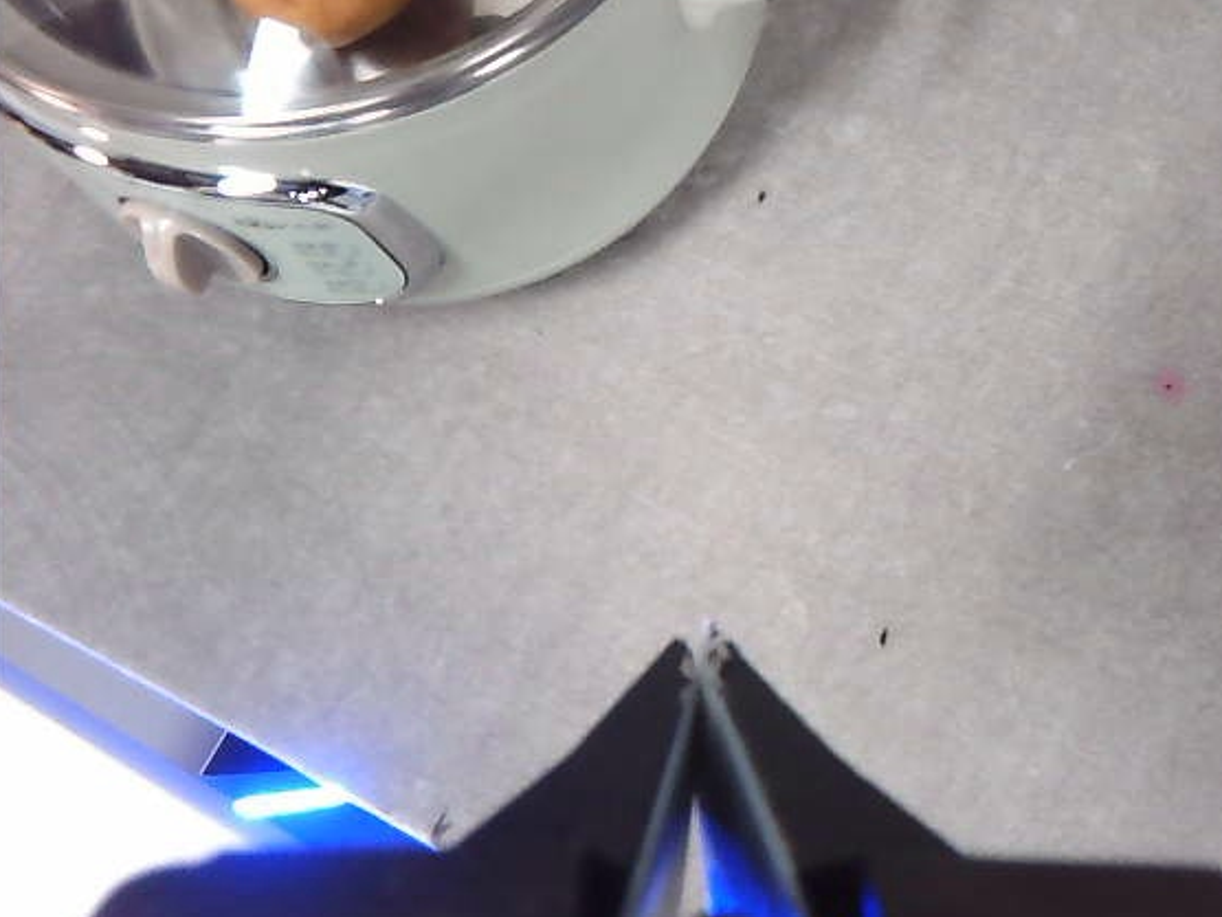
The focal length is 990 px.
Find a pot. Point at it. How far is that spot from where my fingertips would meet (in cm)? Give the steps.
Where the fingertips would meet: at (708, 661), depth: about 13.4 cm
Pot: at (495, 166), depth: about 26.8 cm
Ahead = object depth - fingertip depth = 26.8 - 13.4 = 13.4 cm
Right of the fingertips: about -5.8 cm
Down from the fingertips: about -10.8 cm
Straight-line distance = sqrt(ahead^2 + right^2 + down^2) = sqrt(13.4^2 + (-5.8)^2 + (-10.8)^2) = 18.2 cm
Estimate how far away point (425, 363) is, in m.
0.37
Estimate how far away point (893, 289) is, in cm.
36.3
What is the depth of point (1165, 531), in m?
0.34
